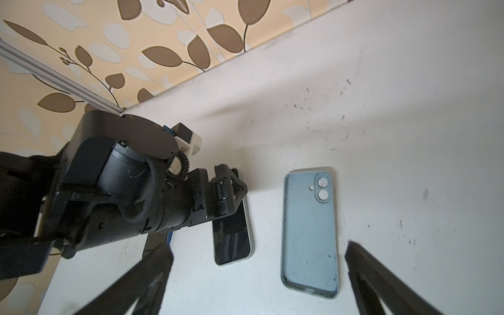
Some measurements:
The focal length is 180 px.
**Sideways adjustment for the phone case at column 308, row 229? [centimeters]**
7 centimetres to the right

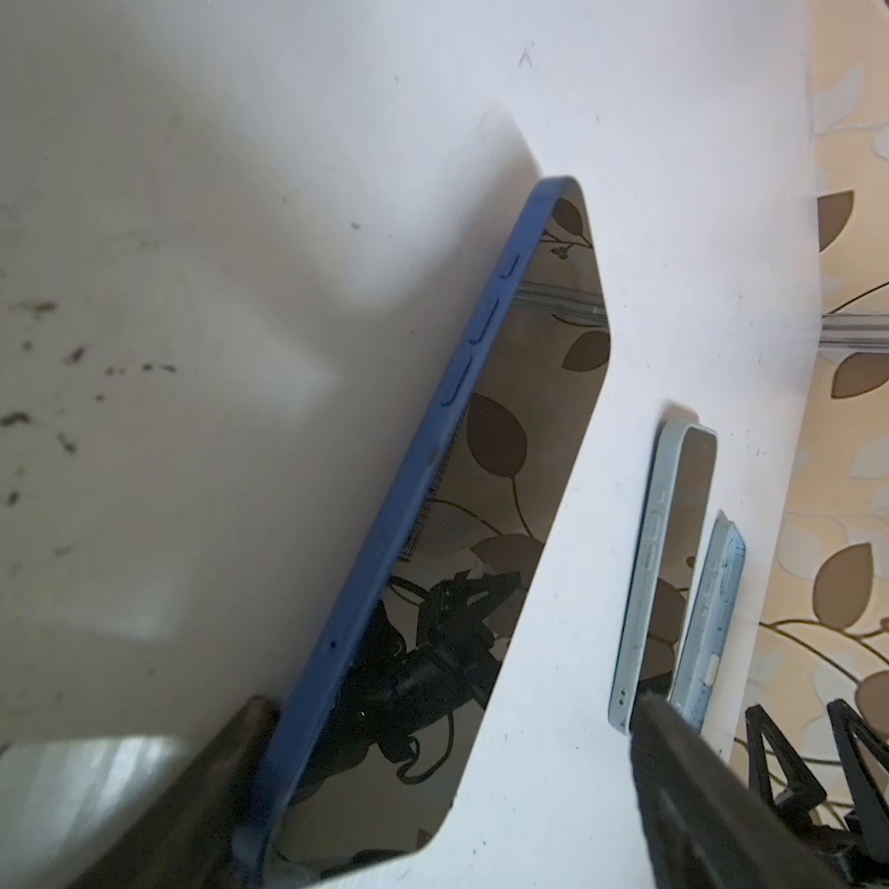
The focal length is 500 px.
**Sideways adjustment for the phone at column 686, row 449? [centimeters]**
11 centimetres to the right

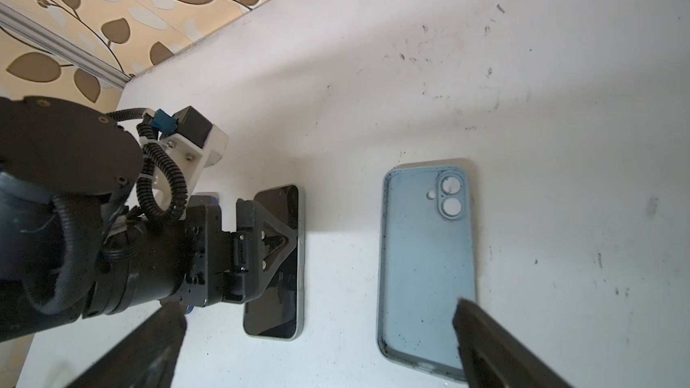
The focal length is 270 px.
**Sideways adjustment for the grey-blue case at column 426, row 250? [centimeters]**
9 centimetres to the right

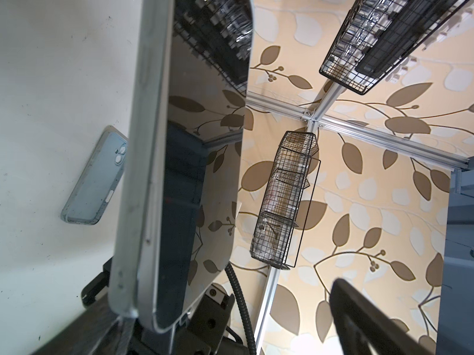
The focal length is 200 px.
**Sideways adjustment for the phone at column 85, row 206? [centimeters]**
24 centimetres to the left

